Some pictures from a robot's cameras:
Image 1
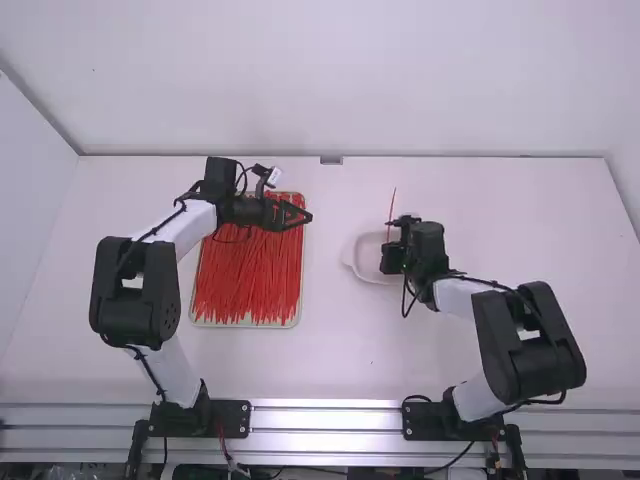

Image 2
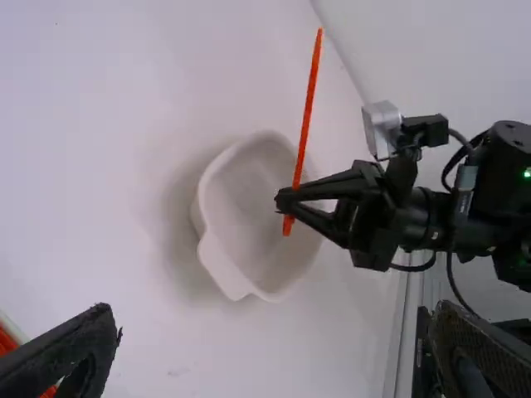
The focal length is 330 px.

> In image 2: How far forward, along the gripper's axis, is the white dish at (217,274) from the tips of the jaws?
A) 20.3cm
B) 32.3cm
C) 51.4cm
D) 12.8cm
D) 12.8cm
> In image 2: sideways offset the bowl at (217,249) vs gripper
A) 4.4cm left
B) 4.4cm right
A) 4.4cm left
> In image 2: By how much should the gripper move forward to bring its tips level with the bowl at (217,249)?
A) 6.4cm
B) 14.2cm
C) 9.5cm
B) 14.2cm
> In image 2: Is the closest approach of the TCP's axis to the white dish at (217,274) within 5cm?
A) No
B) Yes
A) No
